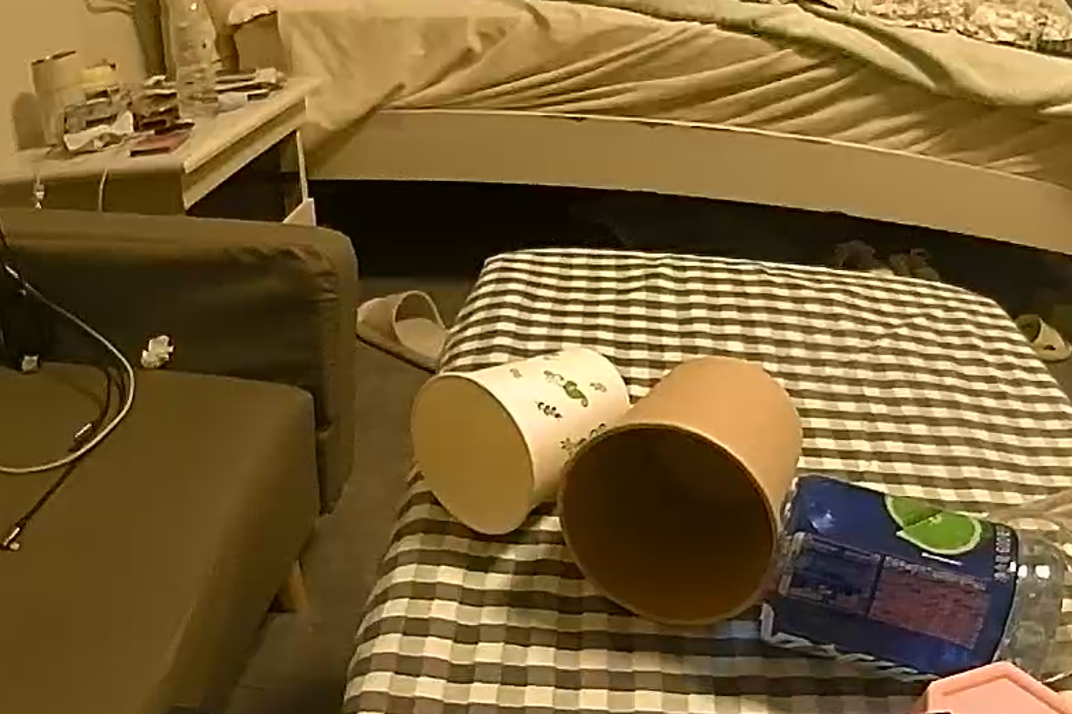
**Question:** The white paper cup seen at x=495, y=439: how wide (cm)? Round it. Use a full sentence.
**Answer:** To fit around the white paper cup seen at x=495, y=439, the fingers should spread 5 centimeters.

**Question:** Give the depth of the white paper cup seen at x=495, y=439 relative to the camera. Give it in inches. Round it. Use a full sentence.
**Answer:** The white paper cup seen at x=495, y=439 sits 13 inches from the camera.

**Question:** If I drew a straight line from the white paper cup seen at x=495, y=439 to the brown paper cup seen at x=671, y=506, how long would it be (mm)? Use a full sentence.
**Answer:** The segment joining the white paper cup seen at x=495, y=439 and the brown paper cup seen at x=671, y=506 has a length of 80 millimeters.

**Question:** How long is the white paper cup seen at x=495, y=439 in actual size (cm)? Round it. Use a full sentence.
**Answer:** Lengthwise, the white paper cup seen at x=495, y=439 comes in at around 10 centimeters.

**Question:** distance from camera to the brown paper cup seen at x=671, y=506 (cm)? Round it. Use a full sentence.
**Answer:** In camera coordinates, the brown paper cup seen at x=671, y=506 has a depth of 36 centimeters.

